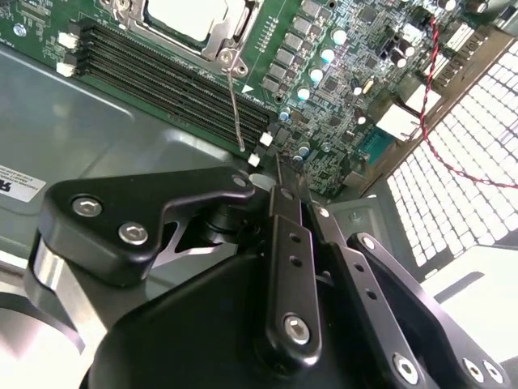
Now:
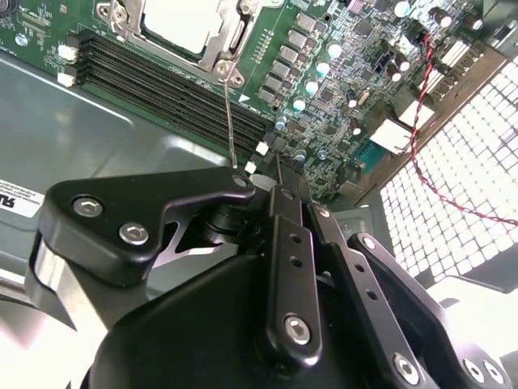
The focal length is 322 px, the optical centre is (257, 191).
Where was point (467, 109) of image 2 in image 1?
[475, 89]
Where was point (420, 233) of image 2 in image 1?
[434, 214]
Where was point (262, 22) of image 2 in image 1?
[267, 9]
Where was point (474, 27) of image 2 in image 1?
[479, 10]
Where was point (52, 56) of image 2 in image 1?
[51, 47]
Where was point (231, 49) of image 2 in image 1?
[235, 37]
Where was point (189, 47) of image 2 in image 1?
[193, 35]
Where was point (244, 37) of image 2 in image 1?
[248, 24]
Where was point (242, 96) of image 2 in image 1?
[245, 86]
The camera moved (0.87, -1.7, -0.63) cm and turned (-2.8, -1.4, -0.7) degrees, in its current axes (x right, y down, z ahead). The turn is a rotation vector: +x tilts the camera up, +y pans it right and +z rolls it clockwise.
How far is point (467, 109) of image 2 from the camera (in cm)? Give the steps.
Same point in image 1: (475, 89)
Lens distortion: small
Corrected for the turn = (475, 89) rotated by (2.8, 1.4, 0.7) degrees = (492, 72)
Disparity in y = 72 - 109 = -37 px
Pixels from centre = 72 - 191 = -119 px
Depth = (focal length * move down - pixels from centre * move ahead) / disparity = (322 * (-1.7) - (-119) * (-0.63)) / (-37) = (-547.4 - 74.97) / (-37) = -622.37 / (-37) = 16.8 cm
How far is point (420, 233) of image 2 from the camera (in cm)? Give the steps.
Same point in image 1: (434, 214)
Lens distortion: small
Corrected for the turn = (434, 214) rotated by (2.8, 1.4, 0.7) degrees = (444, 201)
Disparity in y = 201 - 233 = -32 px
Pixels from centre = 201 - 191 = 10 px
Depth = (focal length * move down - pixels from centre * move ahead) / disparity = (322 * (-1.7) - 10 * (-0.63)) / (-32) = (-547.4 - (-6.3)) / (-32) = -541.1 / (-32) = 16.9 cm
